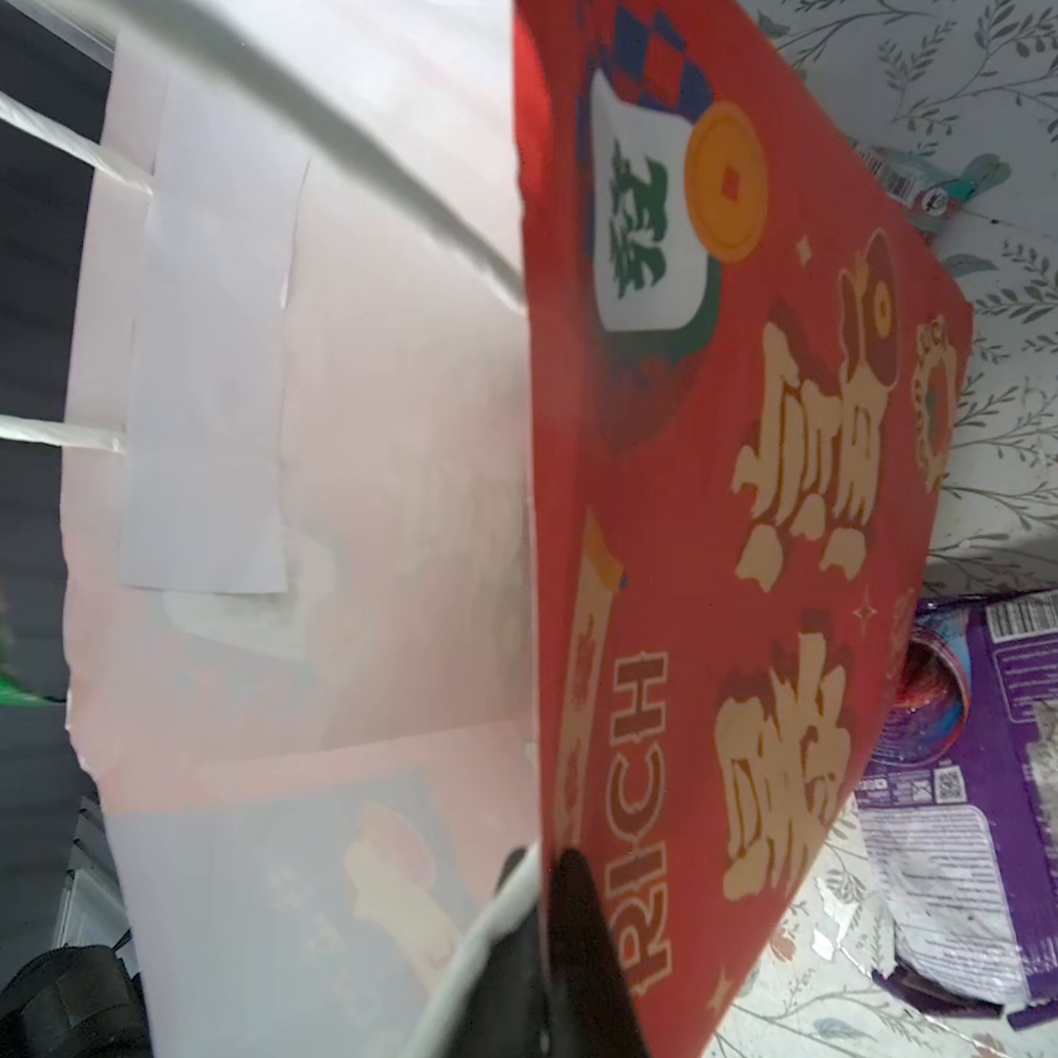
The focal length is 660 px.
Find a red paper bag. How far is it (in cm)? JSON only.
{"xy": [749, 312], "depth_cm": 8.9}
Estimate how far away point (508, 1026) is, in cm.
6.4
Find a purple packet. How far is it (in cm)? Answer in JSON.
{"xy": [1041, 796], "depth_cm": 22.7}
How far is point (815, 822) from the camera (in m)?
0.116
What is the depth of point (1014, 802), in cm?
23.1
